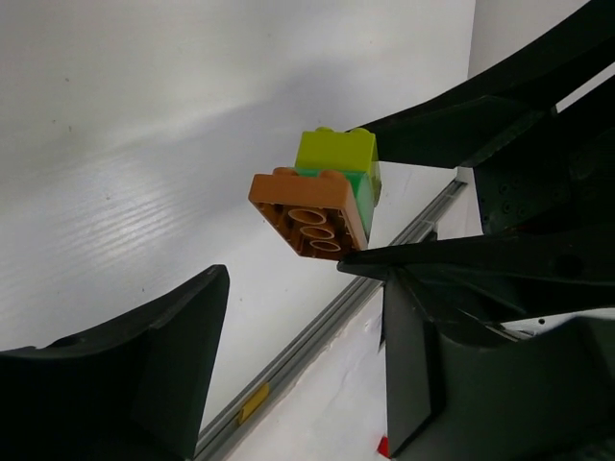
Would you say the spot at x=272, y=423 lies more than 30 centimeters from where the camera is?
=> yes
Would you say the spot at x=404, y=433 lies more than 4 centimeters from where the camera is?
=> yes
Would you say the spot at x=208, y=358 lies more than 30 centimeters from where the camera is?
=> no
Would you say the spot at x=325, y=303 lies more than 60 centimeters from where the camera is?
=> no
Would you say the spot at x=325, y=275 lies more than 60 centimeters from where the camera is?
=> no
Would you say the spot at x=515, y=196 lies more than 30 centimeters from where the camera is?
=> no
In the actual world, the spot at x=298, y=371 is how far from the spot at x=404, y=433, in centimeters?
=> Just about 30.7 centimeters.
What depth does the camera see the spot at x=298, y=371 at, in centimeters?
=> The depth is 38.4 centimeters.
